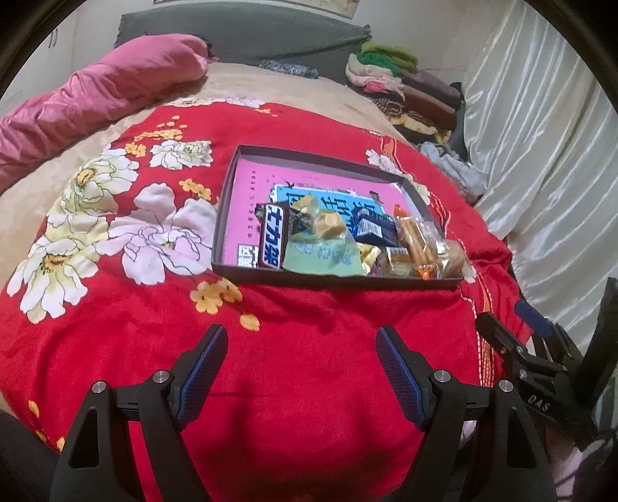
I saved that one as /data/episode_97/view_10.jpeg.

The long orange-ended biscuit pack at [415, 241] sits 25.7 centimeters from the camera.
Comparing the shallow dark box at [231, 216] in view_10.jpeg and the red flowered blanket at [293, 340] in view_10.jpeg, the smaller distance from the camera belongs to the red flowered blanket.
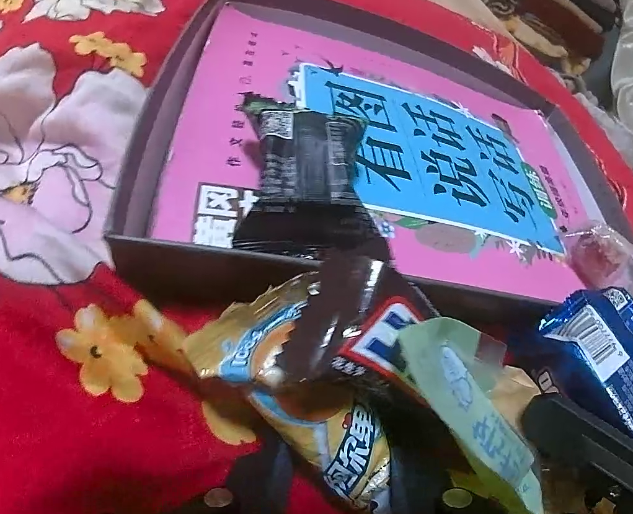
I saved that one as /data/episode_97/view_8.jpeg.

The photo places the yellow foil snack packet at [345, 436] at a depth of 8.5 centimeters.
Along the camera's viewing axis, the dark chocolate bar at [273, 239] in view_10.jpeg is 20.3 centimeters out.
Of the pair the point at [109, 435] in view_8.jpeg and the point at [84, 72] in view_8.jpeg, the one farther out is the point at [84, 72] in view_8.jpeg.
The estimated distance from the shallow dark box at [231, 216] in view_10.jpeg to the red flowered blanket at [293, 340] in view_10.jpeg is 15.5 centimeters.
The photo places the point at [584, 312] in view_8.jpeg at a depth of 10.7 centimeters.
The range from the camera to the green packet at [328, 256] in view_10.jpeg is 21.9 centimeters.
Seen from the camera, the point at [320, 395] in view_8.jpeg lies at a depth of 8.8 centimeters.
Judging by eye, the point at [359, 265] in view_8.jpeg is 9.0 centimeters from the camera.
